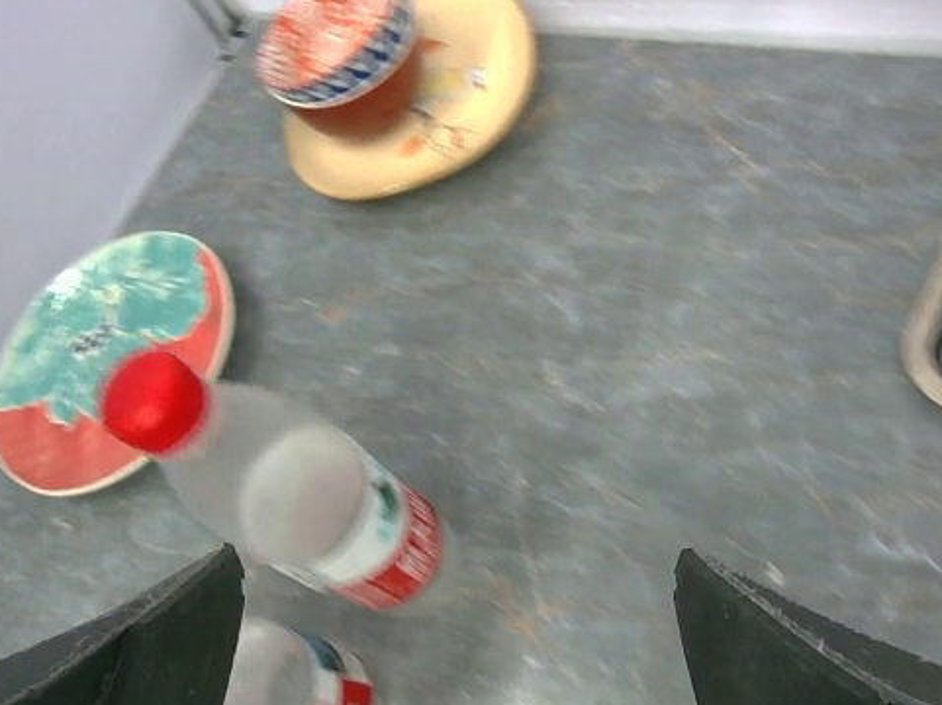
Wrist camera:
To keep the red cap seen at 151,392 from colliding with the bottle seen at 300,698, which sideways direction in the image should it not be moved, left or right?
right
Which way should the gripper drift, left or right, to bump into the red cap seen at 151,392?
left
